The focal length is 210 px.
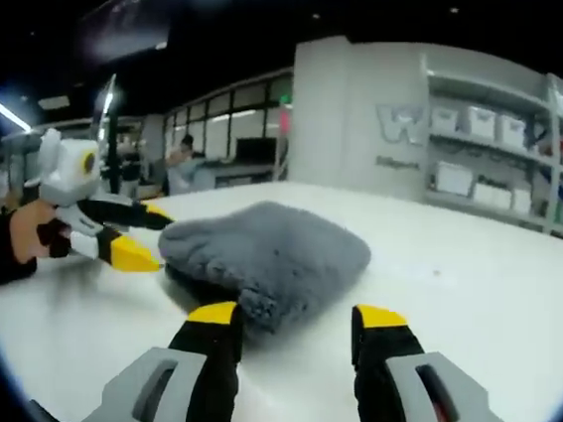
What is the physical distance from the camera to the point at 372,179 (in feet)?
8.089

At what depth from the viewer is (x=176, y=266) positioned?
0.171 m

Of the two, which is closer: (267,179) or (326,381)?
(326,381)

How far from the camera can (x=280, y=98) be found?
11.863 ft

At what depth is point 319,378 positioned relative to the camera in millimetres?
107

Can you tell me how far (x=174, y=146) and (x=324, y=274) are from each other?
6.443m

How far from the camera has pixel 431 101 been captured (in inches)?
69.44

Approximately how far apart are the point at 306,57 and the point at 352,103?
1.013 m

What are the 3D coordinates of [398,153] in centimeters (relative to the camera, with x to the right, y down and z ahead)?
(141.5, -70.3, 221.5)

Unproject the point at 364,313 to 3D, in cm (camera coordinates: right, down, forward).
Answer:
(3.9, 4.9, 8.6)

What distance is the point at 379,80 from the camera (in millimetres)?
2114

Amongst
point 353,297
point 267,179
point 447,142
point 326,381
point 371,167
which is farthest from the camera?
point 267,179

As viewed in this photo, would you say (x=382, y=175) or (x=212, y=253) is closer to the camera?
(x=212, y=253)

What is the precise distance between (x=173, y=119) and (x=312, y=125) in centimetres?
493.9

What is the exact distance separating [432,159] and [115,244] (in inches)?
106.68

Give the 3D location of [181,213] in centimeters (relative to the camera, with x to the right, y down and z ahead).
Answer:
(-23.4, 0.7, 45.3)

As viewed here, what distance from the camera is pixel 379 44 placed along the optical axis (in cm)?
193.6

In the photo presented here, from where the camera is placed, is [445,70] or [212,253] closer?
[212,253]

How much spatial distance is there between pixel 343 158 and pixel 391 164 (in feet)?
2.095

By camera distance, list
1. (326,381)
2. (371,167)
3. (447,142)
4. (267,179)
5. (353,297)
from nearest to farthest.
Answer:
(326,381) → (353,297) → (447,142) → (371,167) → (267,179)

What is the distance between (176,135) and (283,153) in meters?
4.494

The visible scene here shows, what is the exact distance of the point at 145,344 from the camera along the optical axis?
0.382ft

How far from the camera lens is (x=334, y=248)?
0.197m
